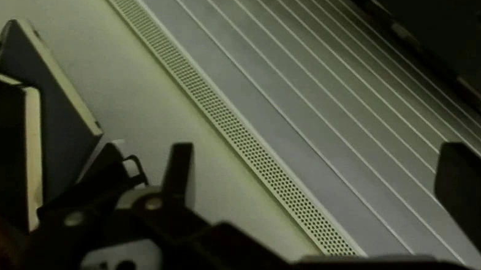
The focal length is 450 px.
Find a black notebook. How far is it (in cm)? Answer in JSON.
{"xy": [6, 98], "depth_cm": 40.6}
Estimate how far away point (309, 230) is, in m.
0.48
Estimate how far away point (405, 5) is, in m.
0.88
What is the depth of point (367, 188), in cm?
52.8
